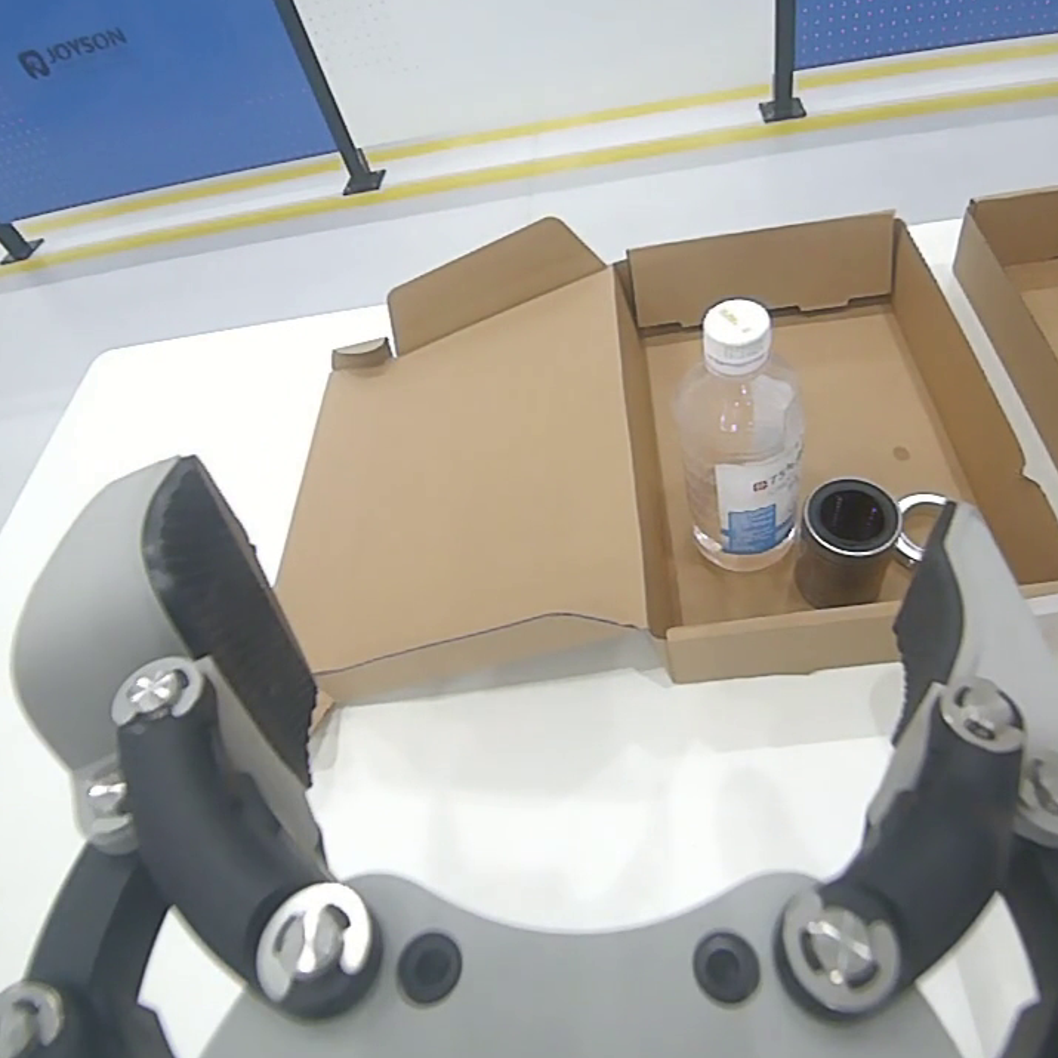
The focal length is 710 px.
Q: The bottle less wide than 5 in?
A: Yes.
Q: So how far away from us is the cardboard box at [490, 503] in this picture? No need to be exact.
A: 18 in.
